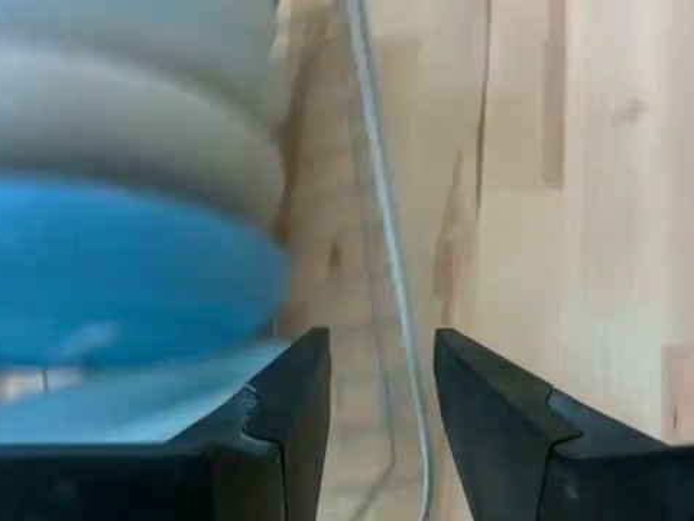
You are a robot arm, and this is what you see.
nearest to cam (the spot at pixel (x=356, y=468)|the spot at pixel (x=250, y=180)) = spot at pixel (x=250, y=180)
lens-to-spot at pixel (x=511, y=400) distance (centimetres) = 7.0
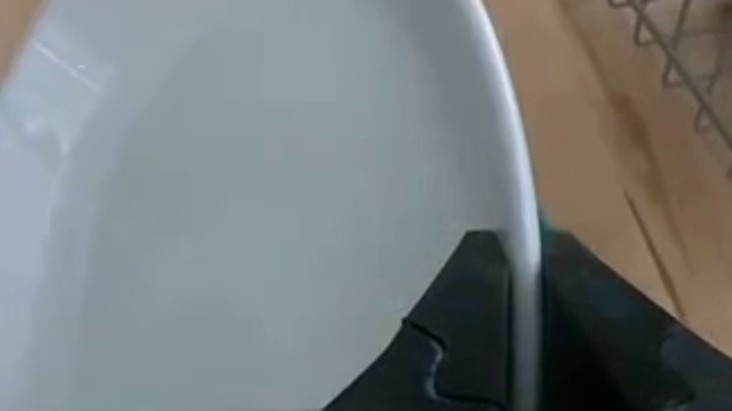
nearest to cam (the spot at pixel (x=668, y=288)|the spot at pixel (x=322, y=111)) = spot at pixel (x=322, y=111)
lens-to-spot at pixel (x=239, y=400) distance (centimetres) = 16.3
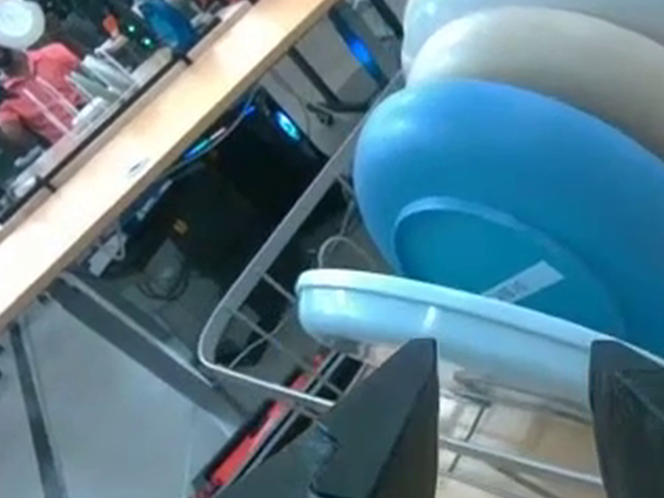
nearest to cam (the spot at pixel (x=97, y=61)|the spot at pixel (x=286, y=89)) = spot at pixel (x=97, y=61)
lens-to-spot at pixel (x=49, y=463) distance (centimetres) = 293.5
